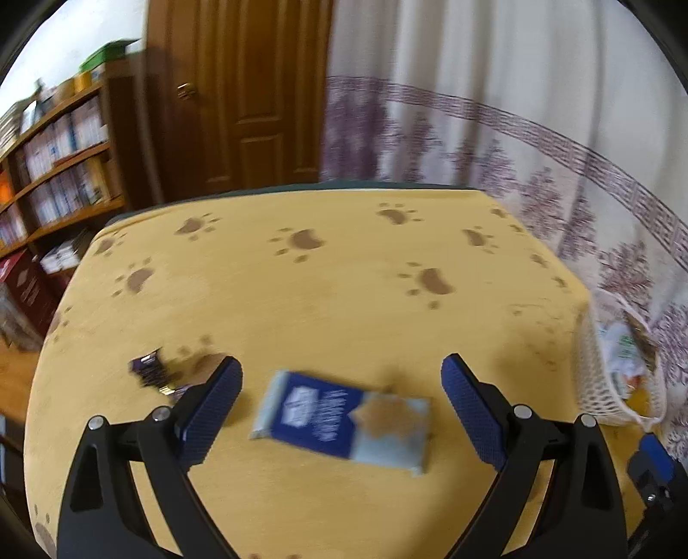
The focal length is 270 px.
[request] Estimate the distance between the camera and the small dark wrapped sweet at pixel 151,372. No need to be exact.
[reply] 16 cm
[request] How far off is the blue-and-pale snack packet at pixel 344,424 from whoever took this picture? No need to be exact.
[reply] 16 cm
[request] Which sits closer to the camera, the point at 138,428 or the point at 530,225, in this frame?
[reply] The point at 138,428
